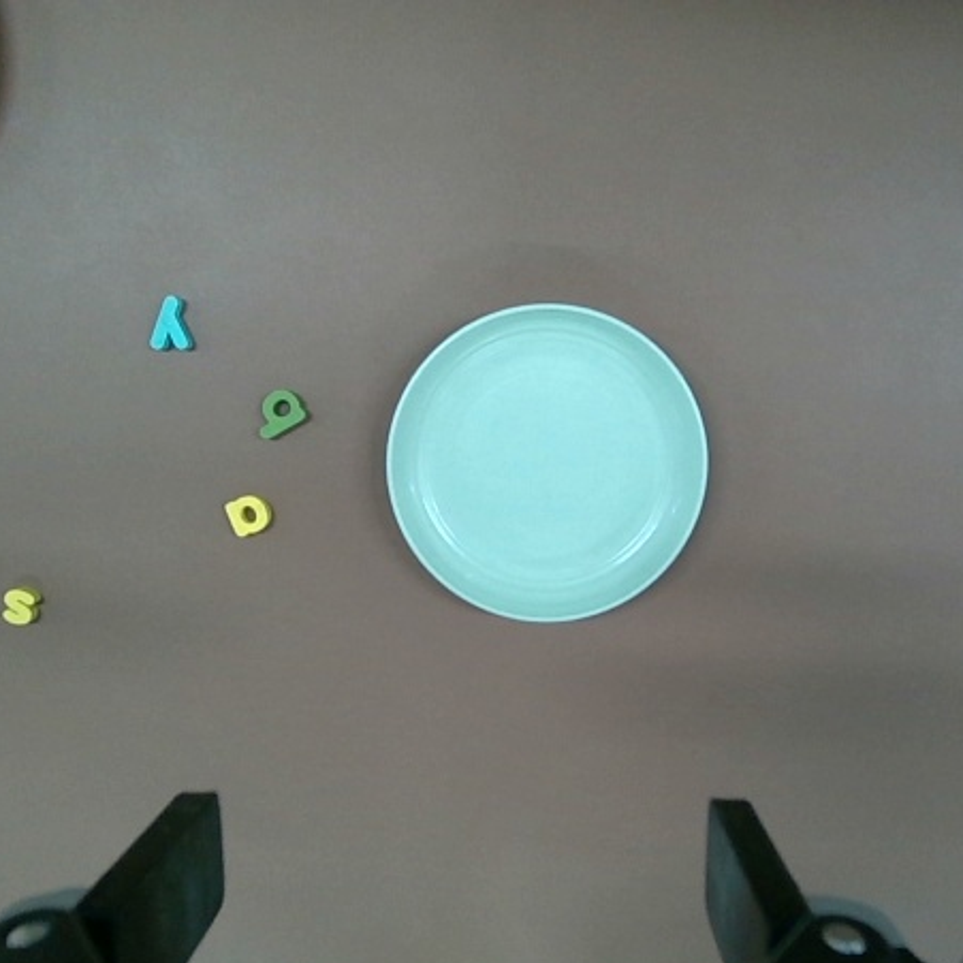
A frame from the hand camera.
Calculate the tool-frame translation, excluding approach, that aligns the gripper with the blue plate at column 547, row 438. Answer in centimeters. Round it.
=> Go 3 centimeters to the right and 7 centimeters up.
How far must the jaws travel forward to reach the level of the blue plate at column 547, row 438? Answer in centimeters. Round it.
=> Still 38 centimeters.
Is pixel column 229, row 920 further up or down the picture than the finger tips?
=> Pixel column 229, row 920 is further down in the picture.
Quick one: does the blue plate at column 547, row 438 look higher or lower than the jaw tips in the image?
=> In the image, the blue plate at column 547, row 438 appears higher than the jaw tips.
